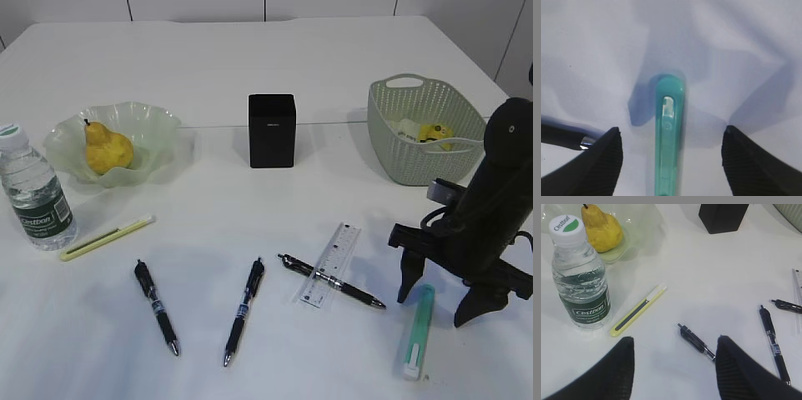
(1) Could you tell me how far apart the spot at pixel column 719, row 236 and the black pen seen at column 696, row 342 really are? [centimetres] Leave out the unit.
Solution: 27.1
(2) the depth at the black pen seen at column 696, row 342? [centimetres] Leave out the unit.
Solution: 35.5
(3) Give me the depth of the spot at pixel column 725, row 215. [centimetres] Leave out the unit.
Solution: 47.6
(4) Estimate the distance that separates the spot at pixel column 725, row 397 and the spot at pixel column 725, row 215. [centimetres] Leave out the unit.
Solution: 44.2
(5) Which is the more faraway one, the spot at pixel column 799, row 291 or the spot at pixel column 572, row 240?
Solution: spot at pixel column 799, row 291
